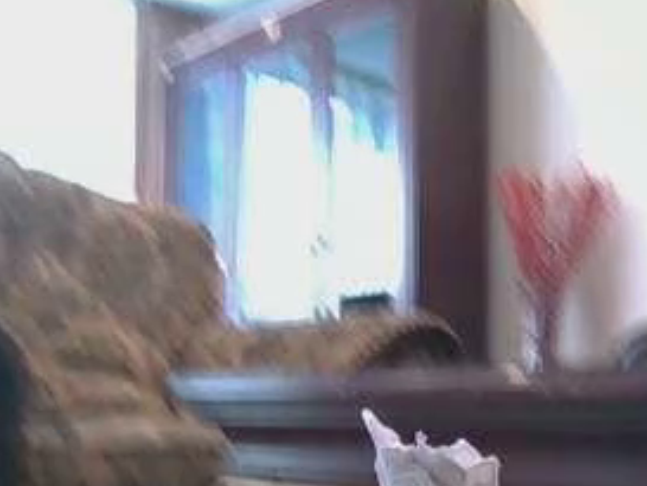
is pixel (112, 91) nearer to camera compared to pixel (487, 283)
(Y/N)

N

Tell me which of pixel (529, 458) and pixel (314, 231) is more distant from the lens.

pixel (314, 231)

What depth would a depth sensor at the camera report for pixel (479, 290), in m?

3.3 meters

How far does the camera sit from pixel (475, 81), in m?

3.4 meters

